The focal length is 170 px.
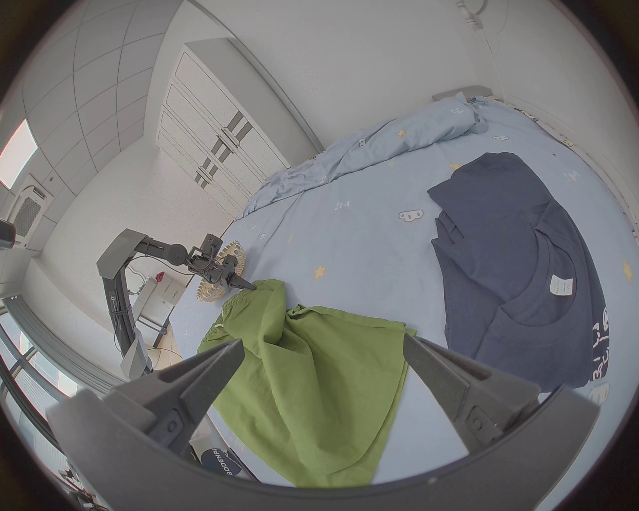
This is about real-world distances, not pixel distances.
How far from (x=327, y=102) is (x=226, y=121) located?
2.949ft

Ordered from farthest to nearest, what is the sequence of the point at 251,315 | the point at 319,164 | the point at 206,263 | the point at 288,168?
the point at 288,168 > the point at 319,164 > the point at 206,263 > the point at 251,315

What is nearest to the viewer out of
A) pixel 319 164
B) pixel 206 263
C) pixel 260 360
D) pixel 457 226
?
pixel 457 226

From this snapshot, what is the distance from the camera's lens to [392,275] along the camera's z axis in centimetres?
27.8

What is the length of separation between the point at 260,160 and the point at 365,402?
1.74m

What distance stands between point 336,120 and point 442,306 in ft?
5.73

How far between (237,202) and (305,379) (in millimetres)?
2334

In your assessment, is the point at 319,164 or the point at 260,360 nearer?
the point at 260,360

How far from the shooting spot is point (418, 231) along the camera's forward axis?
300 millimetres

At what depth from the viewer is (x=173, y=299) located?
2.44 metres

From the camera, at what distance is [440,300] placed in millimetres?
206

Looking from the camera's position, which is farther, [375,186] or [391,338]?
[375,186]

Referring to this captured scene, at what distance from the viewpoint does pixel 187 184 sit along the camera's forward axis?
2.01 metres

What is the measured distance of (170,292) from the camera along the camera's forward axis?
7.933 ft

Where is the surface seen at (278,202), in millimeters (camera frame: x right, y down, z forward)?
(-225, -300, 935)

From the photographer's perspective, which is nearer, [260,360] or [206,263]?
[260,360]

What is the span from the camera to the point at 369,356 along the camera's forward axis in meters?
0.20

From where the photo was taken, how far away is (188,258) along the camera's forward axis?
412mm

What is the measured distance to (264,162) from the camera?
1424mm

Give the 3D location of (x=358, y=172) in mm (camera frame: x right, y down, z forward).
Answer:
(153, -316, 606)

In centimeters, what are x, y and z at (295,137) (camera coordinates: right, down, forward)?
(-21.9, -111.6, 142.4)

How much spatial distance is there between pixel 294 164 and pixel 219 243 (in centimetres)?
121.3

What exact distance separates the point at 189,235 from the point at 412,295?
10.132 ft
